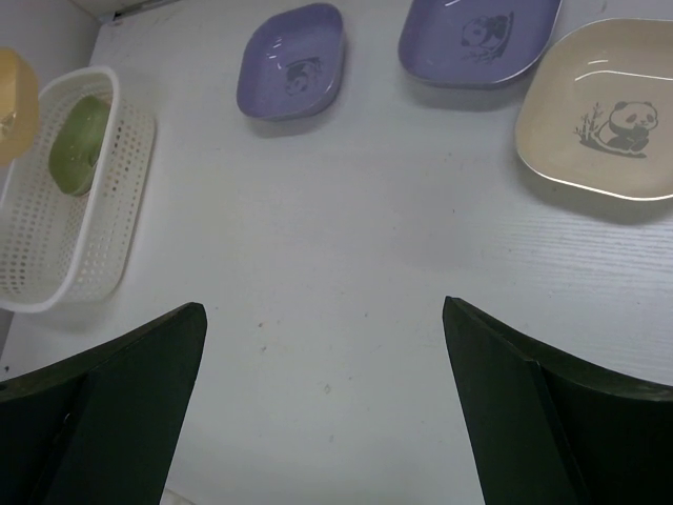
- camera-to-green plate @ (x=77, y=145) distance: 637 mm
- camera-to-cream plate @ (x=605, y=110) distance: 347 mm
- camera-to-lavender plates @ (x=291, y=62) distance: 520 mm
- camera-to-surface at (x=297, y=283) distance: 452 mm
- camera-to-surface at (x=141, y=207) distance: 606 mm
